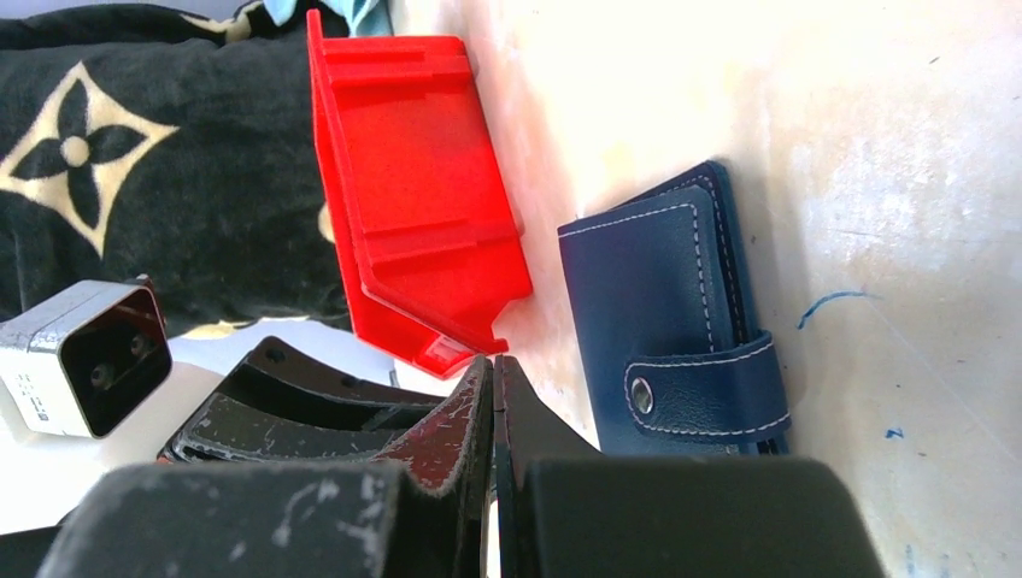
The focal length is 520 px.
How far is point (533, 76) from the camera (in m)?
0.213
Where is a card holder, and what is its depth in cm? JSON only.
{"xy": [679, 355], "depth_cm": 12.7}
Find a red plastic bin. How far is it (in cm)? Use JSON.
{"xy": [434, 273], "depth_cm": 23.3}
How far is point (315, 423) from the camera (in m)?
0.207
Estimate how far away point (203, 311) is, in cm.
52.3
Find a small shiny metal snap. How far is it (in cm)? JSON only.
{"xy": [640, 388], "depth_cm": 13.9}
